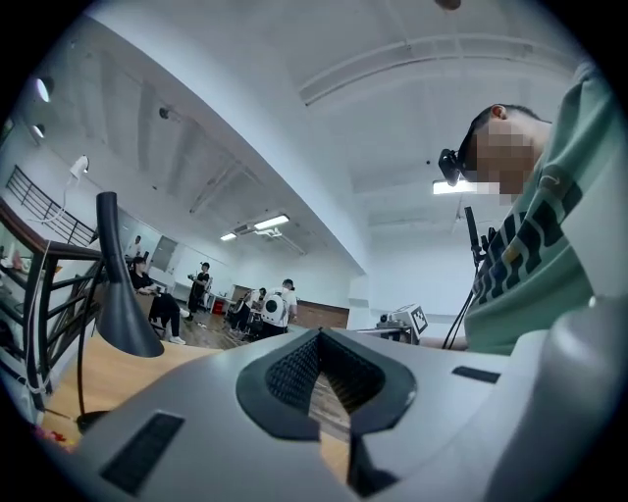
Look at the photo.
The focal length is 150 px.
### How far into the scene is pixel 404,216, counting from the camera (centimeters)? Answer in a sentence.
In camera coordinates, pixel 404,216 has a depth of 275.9 cm.

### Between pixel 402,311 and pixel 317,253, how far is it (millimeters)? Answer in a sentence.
From pixel 317,253 to pixel 402,311 it is 3882 mm.

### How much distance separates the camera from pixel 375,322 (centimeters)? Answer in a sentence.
The distance from the camera to pixel 375,322 is 265.7 cm.

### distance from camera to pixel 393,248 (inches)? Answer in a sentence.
From the lens, pixel 393,248 is about 118.1 in away.

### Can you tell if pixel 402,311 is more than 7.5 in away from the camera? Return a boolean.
True

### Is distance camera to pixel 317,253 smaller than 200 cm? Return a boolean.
False

